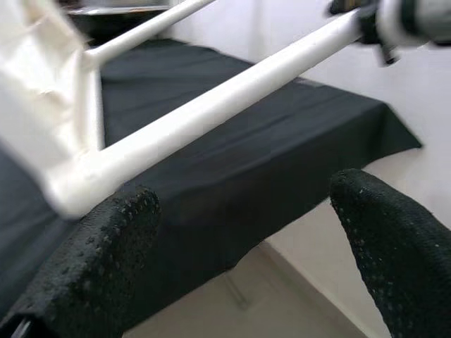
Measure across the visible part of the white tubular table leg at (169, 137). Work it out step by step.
Physical size ≈ 33.4 cm
Endpoints: (53, 203), (359, 31)
Size in the image = √((359 - 53)² + (203 - 31)²) = 351 px
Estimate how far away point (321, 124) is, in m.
0.44
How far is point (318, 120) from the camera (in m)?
0.46
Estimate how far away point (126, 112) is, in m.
0.48
